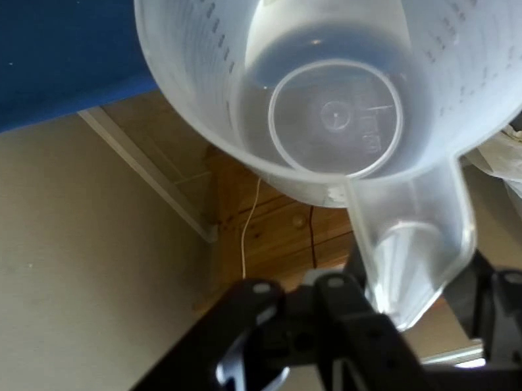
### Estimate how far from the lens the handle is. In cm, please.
14.8 cm

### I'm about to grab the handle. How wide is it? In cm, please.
3.5 cm

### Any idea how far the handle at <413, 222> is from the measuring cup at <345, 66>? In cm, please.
11.8 cm

